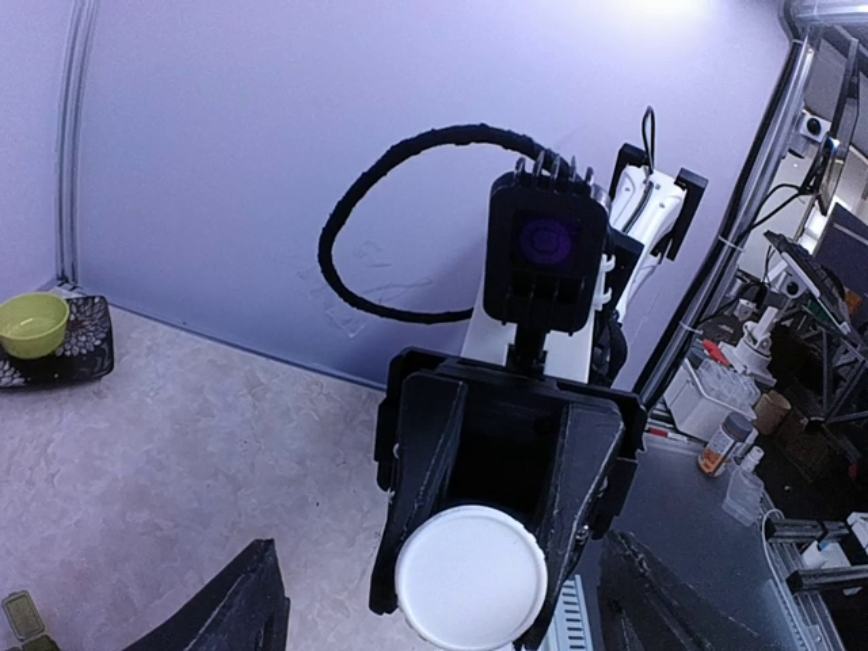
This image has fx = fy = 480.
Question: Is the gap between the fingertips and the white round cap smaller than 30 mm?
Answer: Yes

